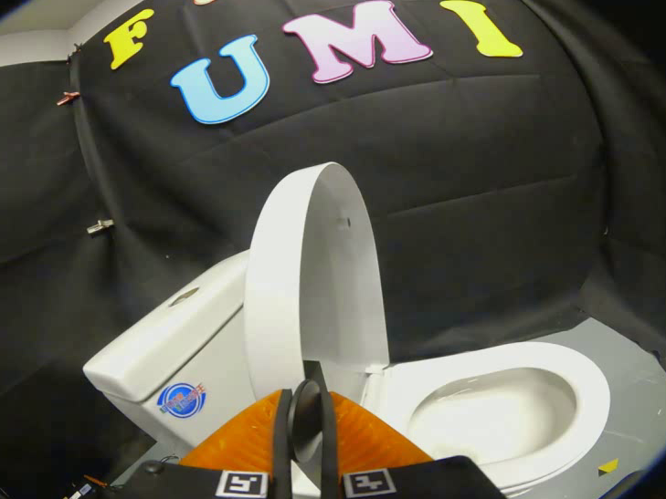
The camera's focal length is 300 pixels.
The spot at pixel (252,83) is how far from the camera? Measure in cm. 72.7 cm.
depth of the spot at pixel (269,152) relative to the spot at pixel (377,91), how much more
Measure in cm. 10.7 cm.
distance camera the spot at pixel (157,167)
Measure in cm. 86.6 cm.
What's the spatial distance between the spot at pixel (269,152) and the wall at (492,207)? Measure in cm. 64.6 cm.
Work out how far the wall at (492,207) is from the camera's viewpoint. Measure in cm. 74.9 cm.
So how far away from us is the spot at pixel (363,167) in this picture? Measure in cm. 77.4 cm.
